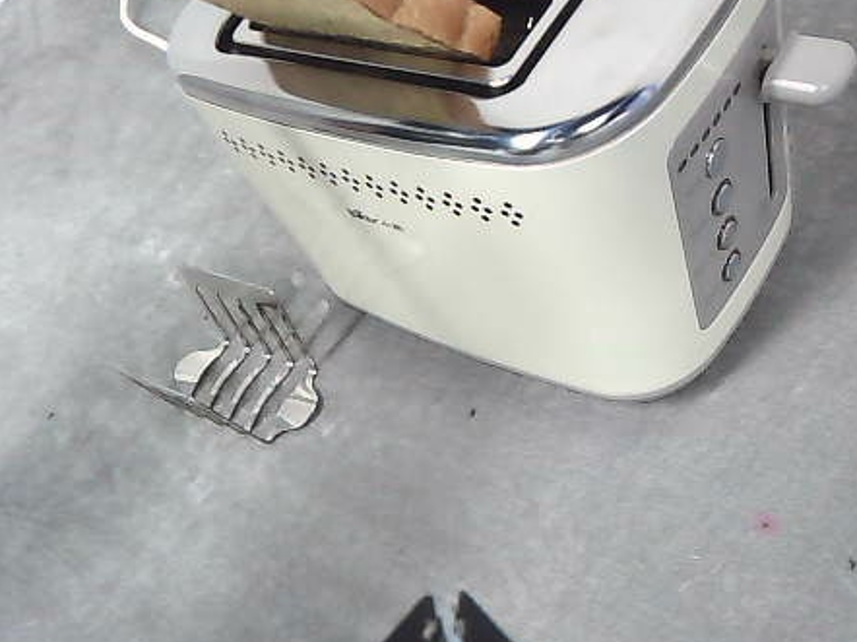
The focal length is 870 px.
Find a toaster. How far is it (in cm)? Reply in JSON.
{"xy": [586, 218], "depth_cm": 30.9}
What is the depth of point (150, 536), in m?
0.503
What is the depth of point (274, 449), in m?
0.501
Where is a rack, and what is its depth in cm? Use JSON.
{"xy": [254, 355], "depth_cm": 54.1}
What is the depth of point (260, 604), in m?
0.455
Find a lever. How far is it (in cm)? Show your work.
Position in the image: (807, 63)
Edge pixels: (768, 66), (849, 75)
Span in the image = sqrt((849 - 768)^2 + (75 - 66)^2) = 81 px
Actual span: about 2.8 cm
Distance from the camera = focal length * actual span / span in the image = 870 * 2.8 / 81 = 30.1 cm
